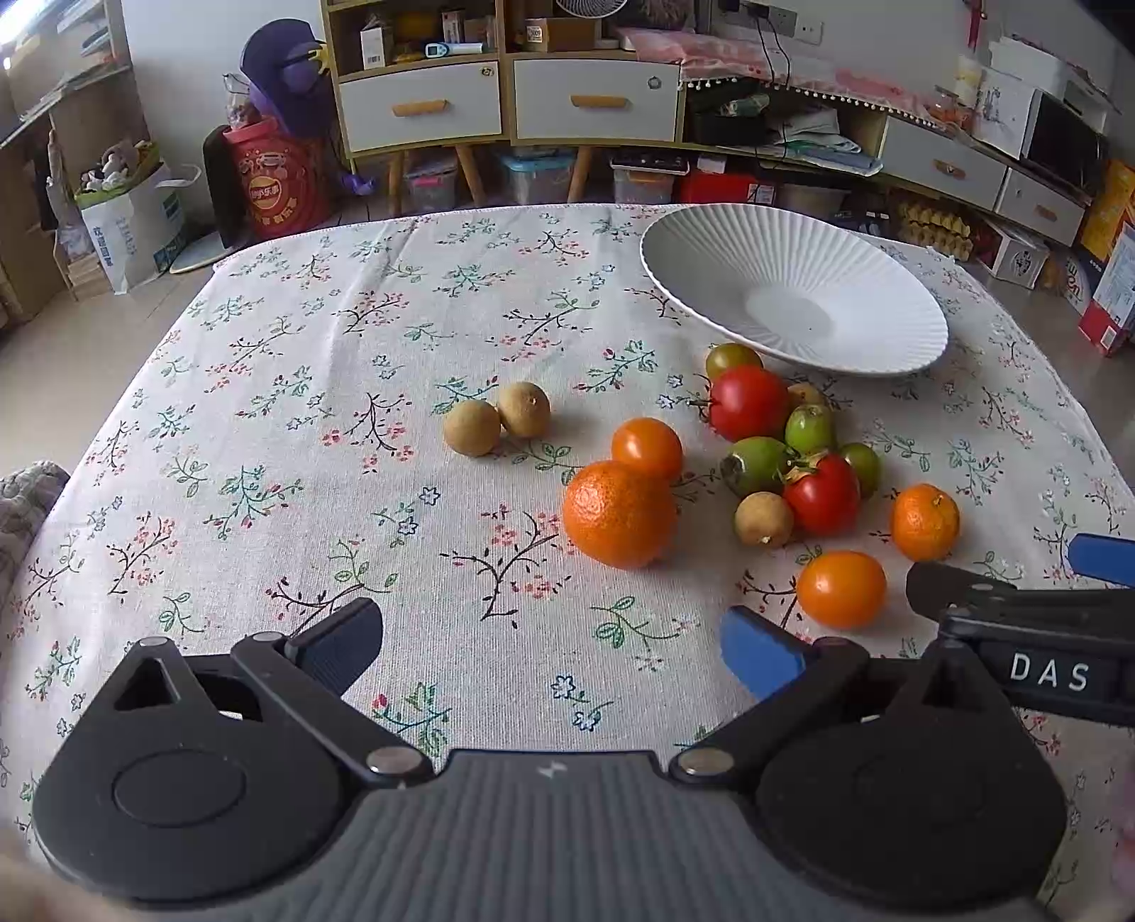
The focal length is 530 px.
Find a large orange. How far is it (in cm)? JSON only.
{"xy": [621, 513], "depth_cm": 18.7}
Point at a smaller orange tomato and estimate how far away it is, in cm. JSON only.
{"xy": [644, 443], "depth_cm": 21.7}
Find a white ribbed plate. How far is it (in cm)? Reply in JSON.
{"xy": [786, 283], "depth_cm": 33.9}
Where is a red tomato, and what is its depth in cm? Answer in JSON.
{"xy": [750, 401], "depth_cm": 23.5}
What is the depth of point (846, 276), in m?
0.33
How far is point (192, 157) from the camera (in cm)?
111.2
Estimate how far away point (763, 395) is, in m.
0.23
